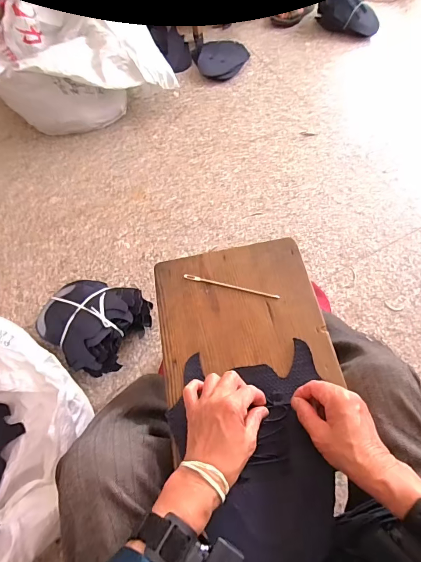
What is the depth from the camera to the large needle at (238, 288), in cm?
52.6
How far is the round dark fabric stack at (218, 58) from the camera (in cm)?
150.4
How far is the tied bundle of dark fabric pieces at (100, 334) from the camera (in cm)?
91.3
